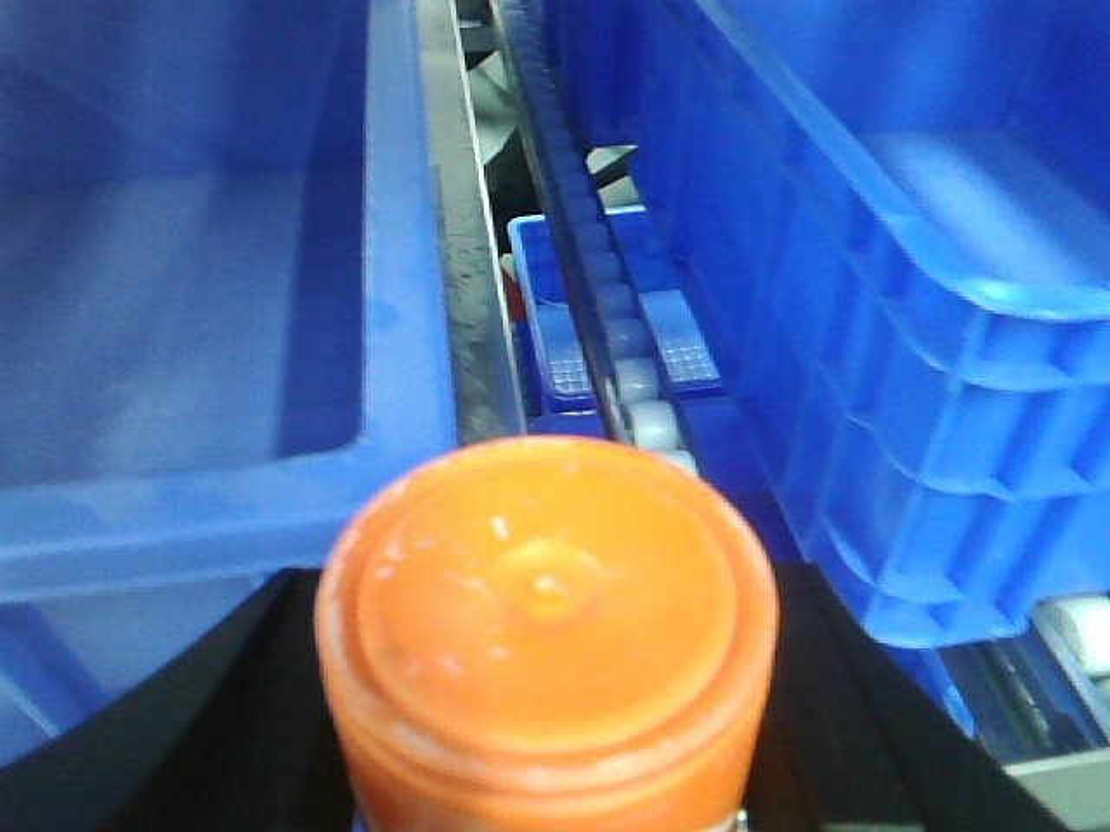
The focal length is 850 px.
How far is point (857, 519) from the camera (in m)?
0.329
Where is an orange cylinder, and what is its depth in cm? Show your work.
Position in the image: (547, 598)
Opposite edges: (316, 634), (777, 634)
Span in pixels = 777 - 316 = 461 px
True span: about 4.5 cm
Depth = focal length * true span / span in pixels = 850 * 4.5 / 461 = 8.3 cm
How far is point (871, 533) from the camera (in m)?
0.323
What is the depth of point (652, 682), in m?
0.078
